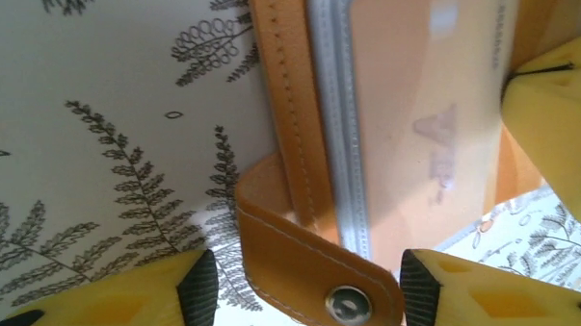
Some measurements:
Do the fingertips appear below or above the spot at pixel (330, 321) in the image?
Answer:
Above.
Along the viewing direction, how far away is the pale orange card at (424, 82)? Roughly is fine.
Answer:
9 cm.
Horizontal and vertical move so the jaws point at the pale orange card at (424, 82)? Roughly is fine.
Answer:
Right: 3 cm / up: 4 cm.
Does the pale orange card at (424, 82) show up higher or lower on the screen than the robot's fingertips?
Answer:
Higher.
